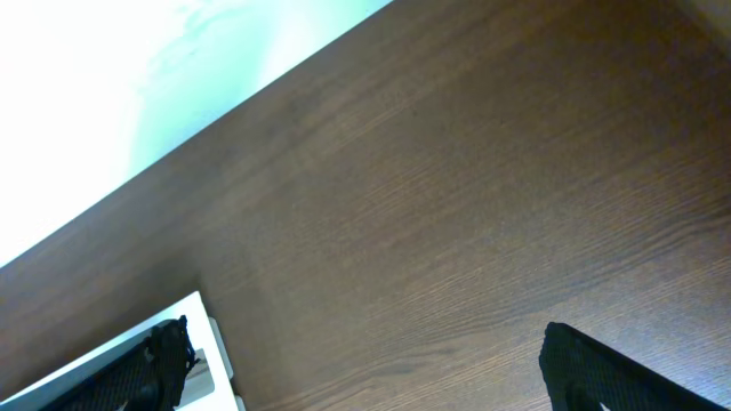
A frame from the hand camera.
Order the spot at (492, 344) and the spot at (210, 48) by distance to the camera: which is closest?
spot at (492, 344)
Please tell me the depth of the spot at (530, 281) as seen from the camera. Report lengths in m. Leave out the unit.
0.382
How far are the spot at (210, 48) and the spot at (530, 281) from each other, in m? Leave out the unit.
0.448
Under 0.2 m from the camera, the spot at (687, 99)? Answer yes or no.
no
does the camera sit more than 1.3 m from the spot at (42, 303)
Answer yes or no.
no
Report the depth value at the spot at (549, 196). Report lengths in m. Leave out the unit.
0.392
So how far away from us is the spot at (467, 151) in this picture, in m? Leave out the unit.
0.429
